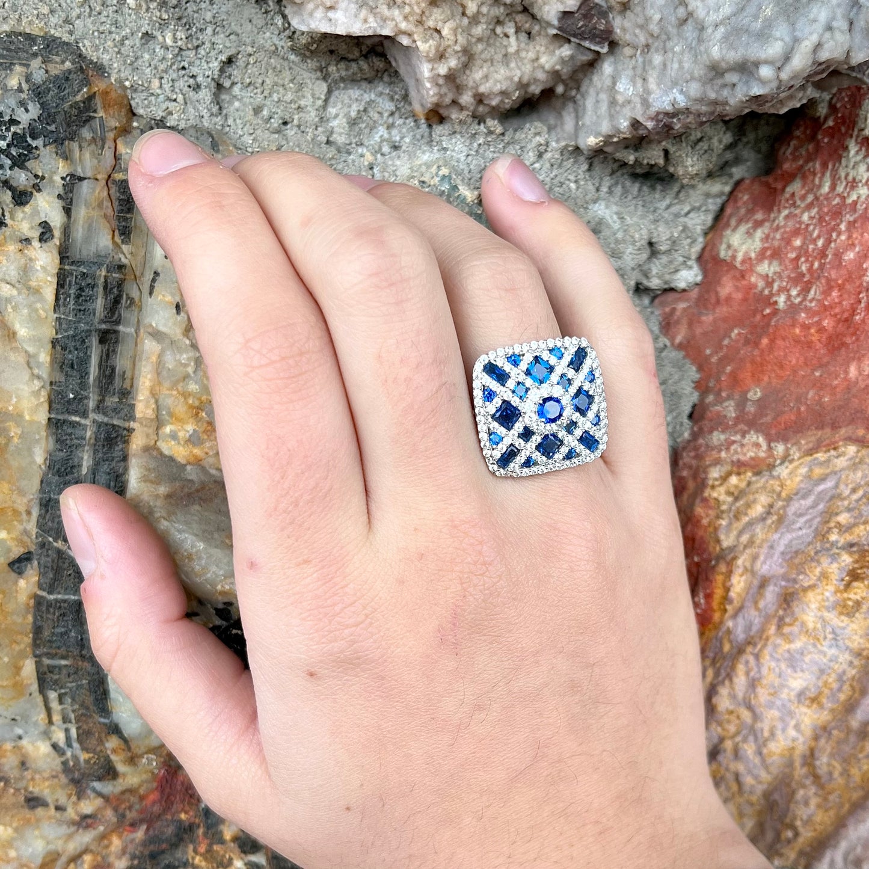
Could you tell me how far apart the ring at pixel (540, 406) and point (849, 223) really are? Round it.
7 centimeters
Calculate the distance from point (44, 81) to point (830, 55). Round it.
14 centimeters
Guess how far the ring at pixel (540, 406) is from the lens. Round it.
21 centimeters
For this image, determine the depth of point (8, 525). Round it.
23 centimeters
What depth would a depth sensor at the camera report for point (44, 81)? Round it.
22 centimeters
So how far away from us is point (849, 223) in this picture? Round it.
23 centimeters
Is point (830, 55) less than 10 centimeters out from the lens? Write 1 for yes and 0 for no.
0
